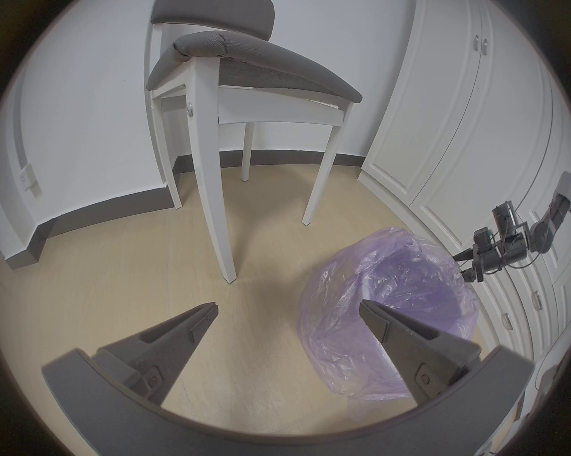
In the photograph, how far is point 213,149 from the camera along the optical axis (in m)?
0.146

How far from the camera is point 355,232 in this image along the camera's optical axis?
1.941 ft

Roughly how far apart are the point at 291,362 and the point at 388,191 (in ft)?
3.026

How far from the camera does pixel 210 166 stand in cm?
15.7

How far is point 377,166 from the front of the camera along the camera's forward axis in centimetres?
79.3

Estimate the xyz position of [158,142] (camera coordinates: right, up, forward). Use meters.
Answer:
(-0.358, 0.245, 0.320)

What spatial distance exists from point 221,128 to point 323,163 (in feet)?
1.798

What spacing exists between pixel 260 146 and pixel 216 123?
729 mm

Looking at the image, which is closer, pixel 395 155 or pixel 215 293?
pixel 215 293

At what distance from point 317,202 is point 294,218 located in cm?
11.8

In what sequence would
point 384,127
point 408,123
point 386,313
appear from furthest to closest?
point 384,127 > point 408,123 > point 386,313

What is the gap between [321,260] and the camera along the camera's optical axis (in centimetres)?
47.3

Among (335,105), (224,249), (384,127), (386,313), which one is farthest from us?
(384,127)

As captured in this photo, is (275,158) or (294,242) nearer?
(294,242)

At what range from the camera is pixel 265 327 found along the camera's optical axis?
0.314m

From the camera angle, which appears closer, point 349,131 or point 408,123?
point 408,123

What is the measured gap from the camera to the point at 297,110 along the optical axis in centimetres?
19.4

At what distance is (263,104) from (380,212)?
801 mm

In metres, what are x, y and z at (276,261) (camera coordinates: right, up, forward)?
(-0.025, -0.096, 0.442)

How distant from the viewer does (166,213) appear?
0.480m

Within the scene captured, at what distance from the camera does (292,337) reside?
12.08 inches

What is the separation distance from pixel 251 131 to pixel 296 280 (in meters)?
0.568

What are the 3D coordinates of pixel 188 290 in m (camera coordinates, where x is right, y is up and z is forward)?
(-0.241, -0.155, 0.331)
